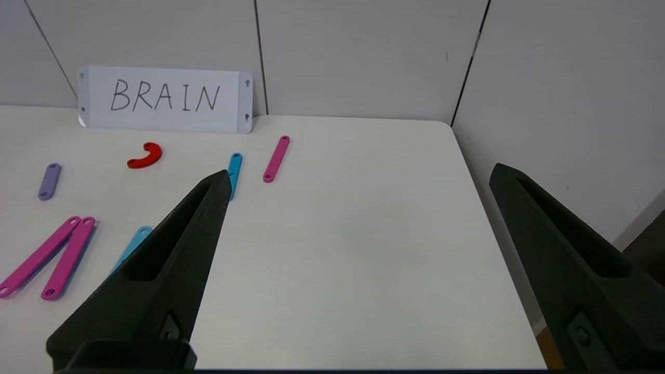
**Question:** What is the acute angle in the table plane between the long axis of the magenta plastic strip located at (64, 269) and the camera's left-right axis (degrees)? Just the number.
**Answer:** 83

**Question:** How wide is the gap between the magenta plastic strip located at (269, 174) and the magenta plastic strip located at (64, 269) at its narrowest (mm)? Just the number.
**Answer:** 250

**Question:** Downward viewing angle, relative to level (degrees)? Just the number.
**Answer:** 44

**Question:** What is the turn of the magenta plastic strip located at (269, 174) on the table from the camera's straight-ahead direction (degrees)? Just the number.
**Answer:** 9

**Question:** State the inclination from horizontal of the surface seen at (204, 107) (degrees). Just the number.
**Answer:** 55

